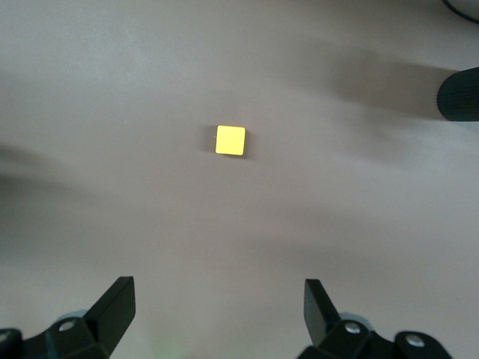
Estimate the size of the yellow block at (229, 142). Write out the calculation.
Actual size ≈ 5.0 cm
Opposite edges: (229, 154), (231, 127)
Size in pixels = √((231 - 229)² + (154 - 127)²) = 27 px
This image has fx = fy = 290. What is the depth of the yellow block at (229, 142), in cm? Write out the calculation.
Depth = focal length × actual size / size in pixels = 290 × 5.0 / 27 = 53.7 cm
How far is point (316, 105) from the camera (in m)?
0.562
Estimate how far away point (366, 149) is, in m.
0.582
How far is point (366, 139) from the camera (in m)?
0.578
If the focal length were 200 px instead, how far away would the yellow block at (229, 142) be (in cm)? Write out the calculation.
Depth = focal length × actual size / size in pixels = 200 × 5.0 / 27 = 37.0 cm
